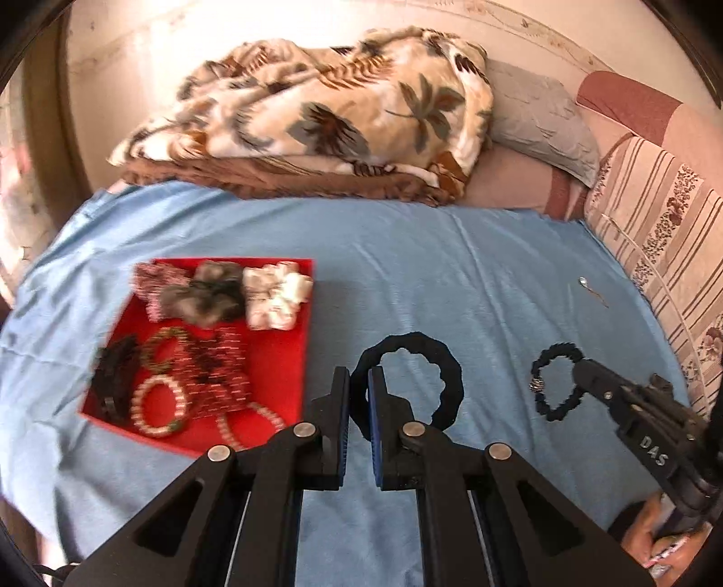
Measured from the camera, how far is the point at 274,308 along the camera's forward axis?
0.895ft

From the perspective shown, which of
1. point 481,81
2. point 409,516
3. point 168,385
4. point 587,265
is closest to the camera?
point 409,516

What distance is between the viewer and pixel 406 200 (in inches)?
21.03

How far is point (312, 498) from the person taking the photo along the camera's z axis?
181mm

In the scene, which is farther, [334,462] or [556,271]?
[556,271]

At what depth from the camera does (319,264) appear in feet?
1.232

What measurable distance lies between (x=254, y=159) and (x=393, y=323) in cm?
41.7

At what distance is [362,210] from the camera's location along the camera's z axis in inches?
19.23

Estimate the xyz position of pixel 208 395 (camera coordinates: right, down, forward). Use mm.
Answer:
(-129, 80, 203)

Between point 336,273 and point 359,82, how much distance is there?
0.370 m

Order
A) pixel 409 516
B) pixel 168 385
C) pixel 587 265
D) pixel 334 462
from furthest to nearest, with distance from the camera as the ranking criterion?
pixel 587 265 → pixel 168 385 → pixel 409 516 → pixel 334 462

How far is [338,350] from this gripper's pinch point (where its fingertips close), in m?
0.160

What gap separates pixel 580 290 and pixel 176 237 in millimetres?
725

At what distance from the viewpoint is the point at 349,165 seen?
1.557ft

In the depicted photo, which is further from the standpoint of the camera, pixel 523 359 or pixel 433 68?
pixel 433 68

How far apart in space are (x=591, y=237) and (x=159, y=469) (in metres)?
0.946

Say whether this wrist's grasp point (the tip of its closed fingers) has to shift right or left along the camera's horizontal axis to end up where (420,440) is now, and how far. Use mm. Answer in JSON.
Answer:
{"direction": "right", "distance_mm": 18}

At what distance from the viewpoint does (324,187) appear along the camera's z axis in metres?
0.502

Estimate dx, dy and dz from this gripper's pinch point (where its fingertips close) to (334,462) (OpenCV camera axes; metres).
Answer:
(-0.007, 0.010, -0.063)

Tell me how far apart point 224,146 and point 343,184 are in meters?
0.248

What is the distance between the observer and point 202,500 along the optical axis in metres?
0.045

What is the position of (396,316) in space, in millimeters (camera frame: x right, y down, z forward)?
(44, 17, 326)

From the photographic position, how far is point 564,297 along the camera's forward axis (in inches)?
14.53

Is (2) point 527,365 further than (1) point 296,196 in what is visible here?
No

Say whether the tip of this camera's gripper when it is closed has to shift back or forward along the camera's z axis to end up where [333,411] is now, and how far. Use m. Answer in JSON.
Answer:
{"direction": "back", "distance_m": 0.041}

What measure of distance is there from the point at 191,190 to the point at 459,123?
1.825 ft

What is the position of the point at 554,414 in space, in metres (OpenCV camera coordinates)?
(0.147, 0.085, 0.158)
